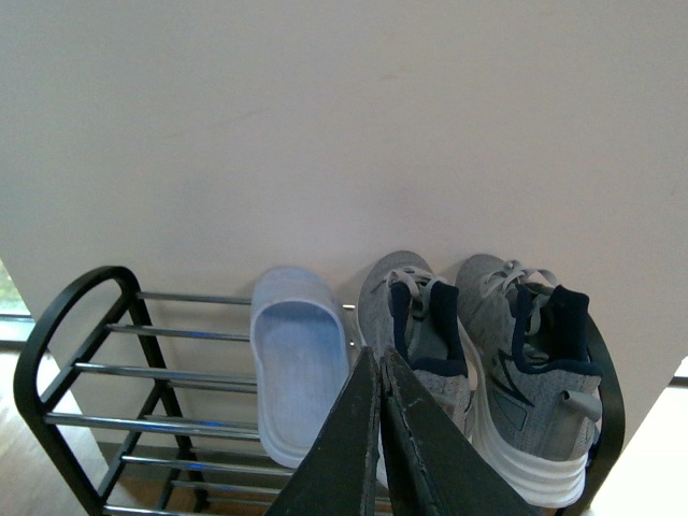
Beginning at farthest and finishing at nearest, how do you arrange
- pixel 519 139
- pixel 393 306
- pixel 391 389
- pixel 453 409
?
pixel 519 139 → pixel 393 306 → pixel 453 409 → pixel 391 389

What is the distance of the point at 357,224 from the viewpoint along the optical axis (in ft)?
1.626

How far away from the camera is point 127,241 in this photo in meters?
0.522

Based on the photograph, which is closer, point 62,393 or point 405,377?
point 405,377

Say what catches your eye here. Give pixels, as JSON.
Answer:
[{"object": "shoe rack", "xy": [63, 323]}]

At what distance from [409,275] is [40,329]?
33.4 cm

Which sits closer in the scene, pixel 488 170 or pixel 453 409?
pixel 453 409

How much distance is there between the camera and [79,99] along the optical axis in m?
0.436

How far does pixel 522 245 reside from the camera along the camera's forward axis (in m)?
0.503

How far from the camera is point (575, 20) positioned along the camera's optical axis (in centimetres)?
38.2

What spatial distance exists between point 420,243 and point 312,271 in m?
0.136

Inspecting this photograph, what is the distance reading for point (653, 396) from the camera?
63.7cm

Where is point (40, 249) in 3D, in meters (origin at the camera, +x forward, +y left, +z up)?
(0.536, 0.384, 0.017)

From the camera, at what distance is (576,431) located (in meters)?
0.264

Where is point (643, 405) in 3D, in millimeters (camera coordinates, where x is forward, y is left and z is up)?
(648, -457, -218)

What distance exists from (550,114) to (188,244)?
1.397 ft

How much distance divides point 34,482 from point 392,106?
1.031 metres

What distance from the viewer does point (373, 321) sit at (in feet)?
1.291
